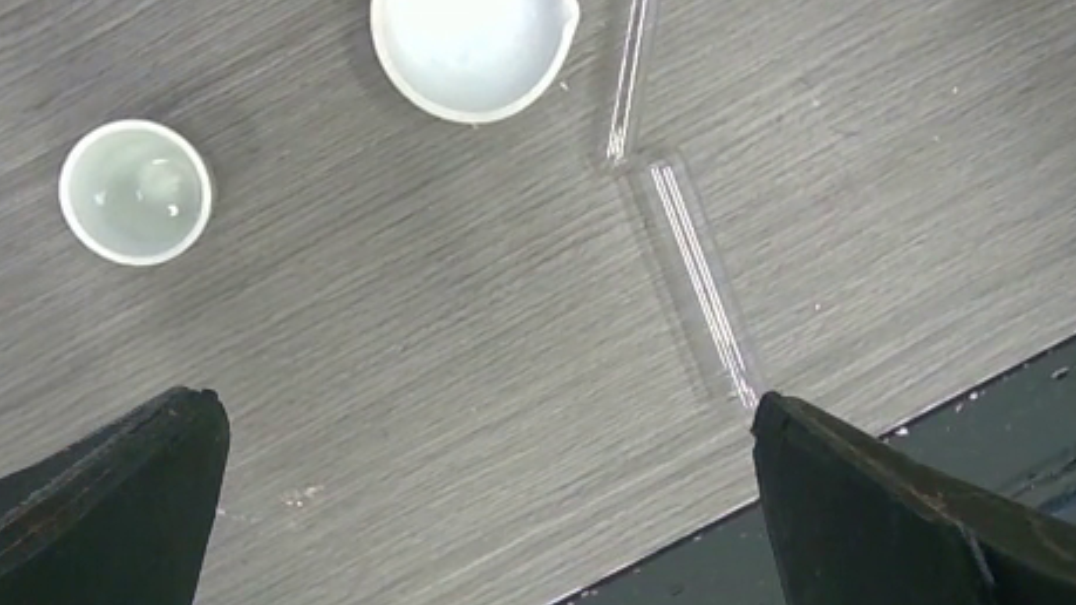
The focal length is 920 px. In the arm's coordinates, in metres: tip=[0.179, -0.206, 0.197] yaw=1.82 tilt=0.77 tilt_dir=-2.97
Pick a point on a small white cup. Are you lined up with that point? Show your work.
Small white cup: pixel (134, 181)
Where the gripper would land if lowered vertically: (453, 292)
Gap right in the picture: about -0.105 m
Gap up in the picture: about 0.039 m
Picture right, in the arm's axes = (cos(yaw), sin(yaw)) = (cos(1.82), sin(1.82)) = (-0.247, 0.969)
Picture up, in the arm's axes = (-sin(yaw), cos(yaw)) = (-0.969, -0.247)
Move = gap right * picture right + gap up * picture up = -0.105 * (-0.247, 0.969) + 0.039 * (-0.969, -0.247) = (-0.012, -0.111) m
Goal = tip + move = (0.179, -0.206) + (-0.012, -0.111) = (0.167, -0.317) m
Length of the move = sqrt((-0.012)^2 + (-0.111)^2) = 0.112 m
Lined up (within 0.02 m)? 0.112 >= 0.02, so no
